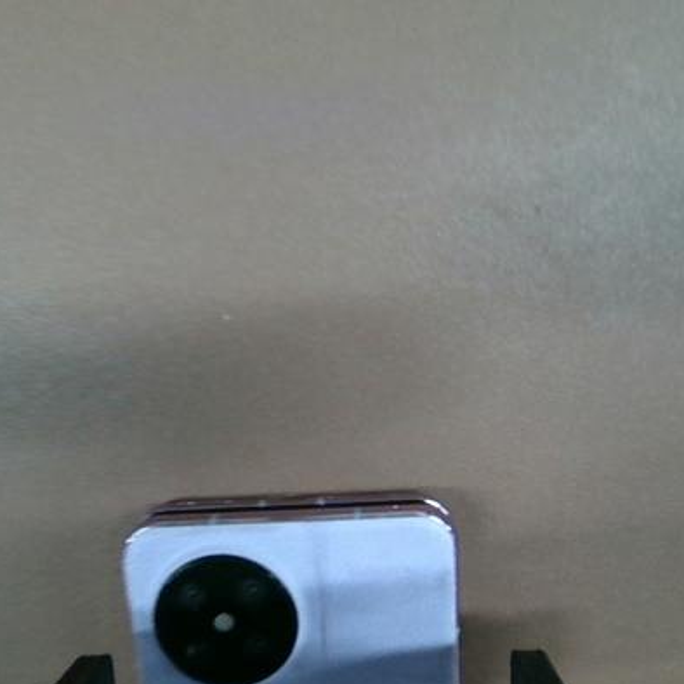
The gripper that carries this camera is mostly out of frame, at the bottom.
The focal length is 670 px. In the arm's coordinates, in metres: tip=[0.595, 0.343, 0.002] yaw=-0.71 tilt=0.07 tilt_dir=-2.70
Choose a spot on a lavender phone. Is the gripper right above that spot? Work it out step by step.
Lavender phone: pixel (294, 669)
Where the gripper would land: (314, 663)
Gap right in the image ≈ -0.002 m
Gap up in the image ≈ 0.007 m
Image right, in the arm's axes = (cos(yaw), sin(yaw)) = (cos(-0.71), sin(-0.71)) = (0.758, -0.652)
Image up, in the arm's axes = (-sin(yaw), cos(yaw)) = (0.652, 0.758)
Move = gap right × image right + gap up × image up = -0.002 × (0.758, -0.652) + 0.007 × (0.652, 0.758) = (0.003, 0.007) m
Goal = tip + move = (0.595, 0.343) + (0.003, 0.007) = (0.598, 0.350) m
Length of the move = √(0.003² + 0.007²) = 0.008 m
Lined up (within 0.02 m)? 0.008 < 0.02, so yes
